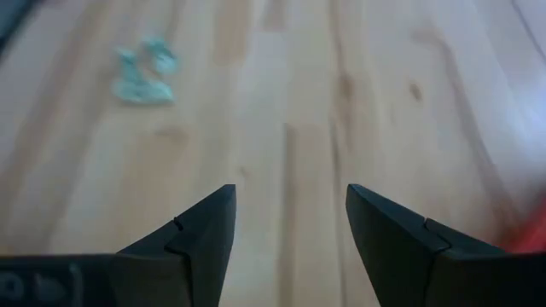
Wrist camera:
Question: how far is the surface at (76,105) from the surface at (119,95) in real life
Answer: The distance is about 43 mm.

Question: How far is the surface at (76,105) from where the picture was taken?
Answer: It's roughly 273 mm from the lens.

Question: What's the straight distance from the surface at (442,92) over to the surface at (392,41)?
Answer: I'd say 80 mm.

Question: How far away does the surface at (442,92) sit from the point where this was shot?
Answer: Around 268 mm.

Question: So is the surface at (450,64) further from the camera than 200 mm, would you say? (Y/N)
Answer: Y

